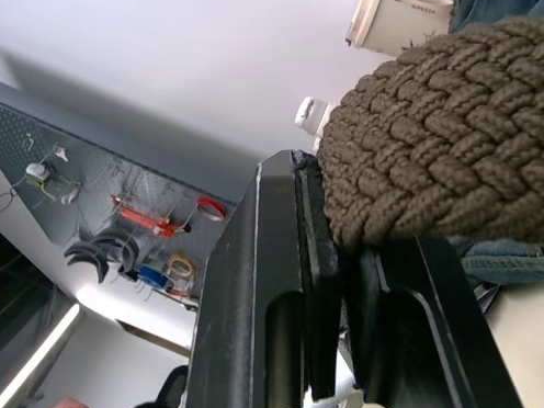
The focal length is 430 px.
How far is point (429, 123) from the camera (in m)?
0.062
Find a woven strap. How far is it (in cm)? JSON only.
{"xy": [503, 129], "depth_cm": 5.9}
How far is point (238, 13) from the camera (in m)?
0.835
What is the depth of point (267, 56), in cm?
88.1
